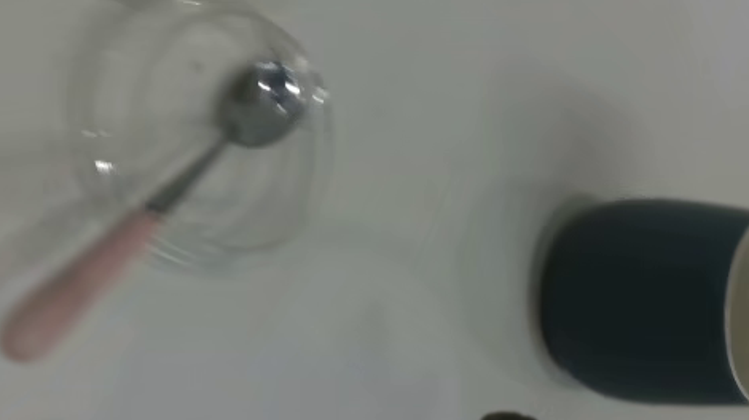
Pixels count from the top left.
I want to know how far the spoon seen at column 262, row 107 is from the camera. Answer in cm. ~33.5 centimetres
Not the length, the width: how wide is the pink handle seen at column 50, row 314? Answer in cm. ~1.3 centimetres
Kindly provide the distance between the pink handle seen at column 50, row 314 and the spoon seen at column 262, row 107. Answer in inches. ~4.0 inches
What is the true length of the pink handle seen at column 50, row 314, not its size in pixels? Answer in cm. ~6.1 centimetres
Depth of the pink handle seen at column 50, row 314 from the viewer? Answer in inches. ~11.2 inches
